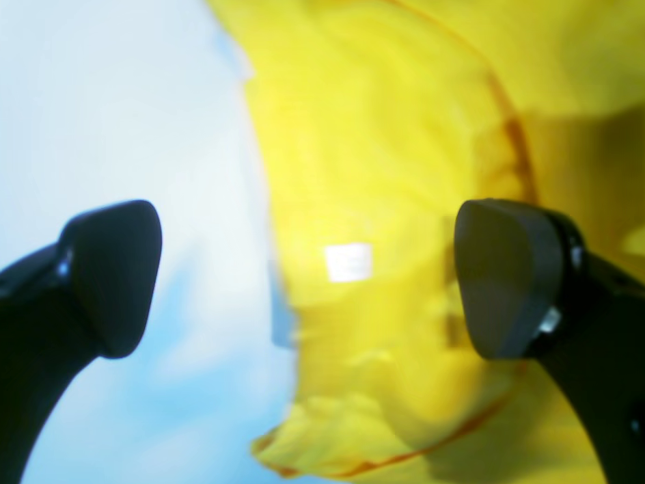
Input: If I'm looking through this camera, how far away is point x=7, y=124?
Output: 6.3 inches
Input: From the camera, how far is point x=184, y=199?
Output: 5.9 inches
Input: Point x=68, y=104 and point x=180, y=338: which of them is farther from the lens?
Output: Point x=180, y=338
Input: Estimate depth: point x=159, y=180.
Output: 5.9 inches
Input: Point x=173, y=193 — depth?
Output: 5.9 inches
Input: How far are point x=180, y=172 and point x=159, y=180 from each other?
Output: 0.4 inches
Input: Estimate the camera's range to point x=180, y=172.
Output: 5.7 inches
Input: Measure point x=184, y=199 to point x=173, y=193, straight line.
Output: 0.2 inches
